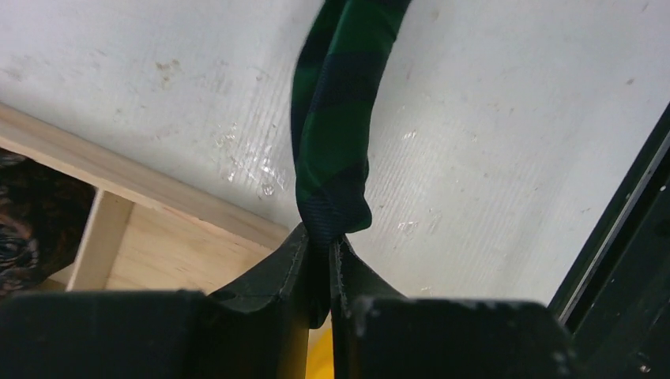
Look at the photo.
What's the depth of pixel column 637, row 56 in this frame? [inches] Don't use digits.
ten inches
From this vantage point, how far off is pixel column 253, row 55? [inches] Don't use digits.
nine inches
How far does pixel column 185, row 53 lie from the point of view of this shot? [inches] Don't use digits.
nine inches
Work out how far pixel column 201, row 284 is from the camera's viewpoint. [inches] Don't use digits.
ten inches
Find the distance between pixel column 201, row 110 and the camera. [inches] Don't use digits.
nine inches
